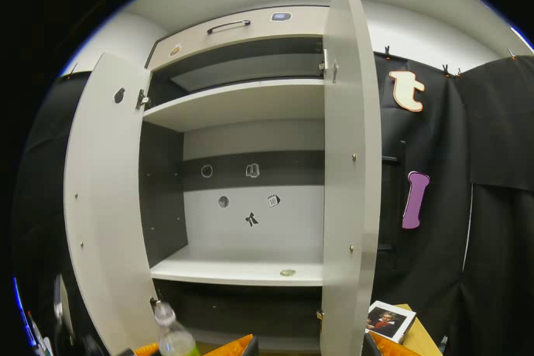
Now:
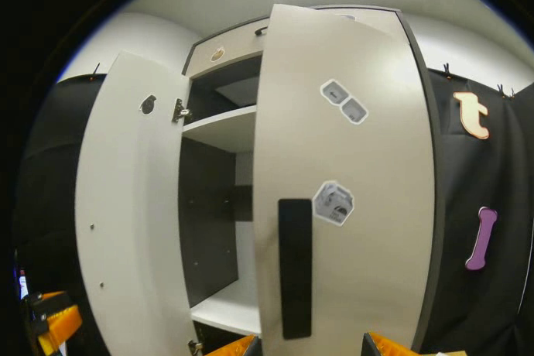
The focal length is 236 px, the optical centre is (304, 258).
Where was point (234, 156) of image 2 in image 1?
[182, 135]
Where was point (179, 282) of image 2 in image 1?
[140, 246]
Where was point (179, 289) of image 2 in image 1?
[140, 252]
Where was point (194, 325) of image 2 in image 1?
[153, 282]
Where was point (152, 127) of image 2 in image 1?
[120, 114]
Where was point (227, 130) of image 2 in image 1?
[179, 113]
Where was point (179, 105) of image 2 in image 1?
[142, 94]
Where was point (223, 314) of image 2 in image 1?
[178, 271]
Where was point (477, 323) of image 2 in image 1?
[421, 279]
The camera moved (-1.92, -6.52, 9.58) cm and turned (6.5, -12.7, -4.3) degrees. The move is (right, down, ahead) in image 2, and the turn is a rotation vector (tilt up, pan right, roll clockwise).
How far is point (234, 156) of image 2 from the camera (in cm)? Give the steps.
Same point in image 1: (182, 135)
Lens distortion: too large to triangulate
Depth ≈ 58.3 cm
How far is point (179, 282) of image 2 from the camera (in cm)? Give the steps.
Same point in image 1: (140, 246)
Lens distortion: too large to triangulate
Depth ≈ 44.3 cm
